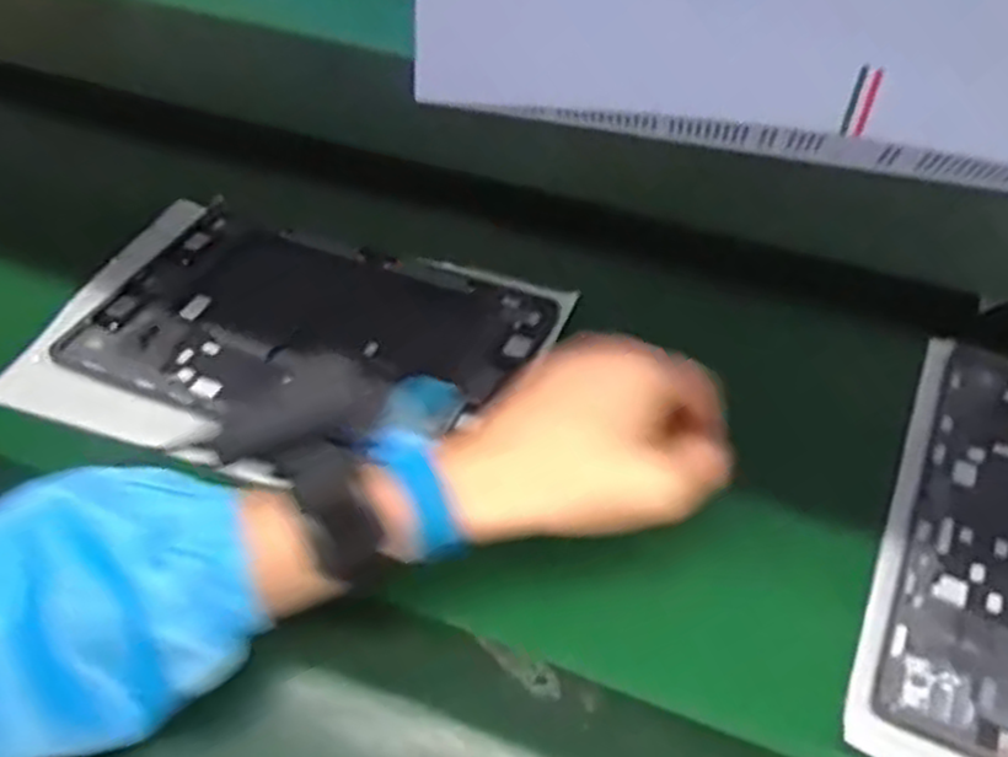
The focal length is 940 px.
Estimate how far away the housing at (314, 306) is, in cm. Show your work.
Endpoints: (53, 355), (575, 296)
True size ≈ 31.3 cm
Size in the image = √((575 − 53)² + (355 − 296)²) = 525 px
Depth = focal length × true size / size in the image = 940 × 31.3 / 525 = 56.0 cm
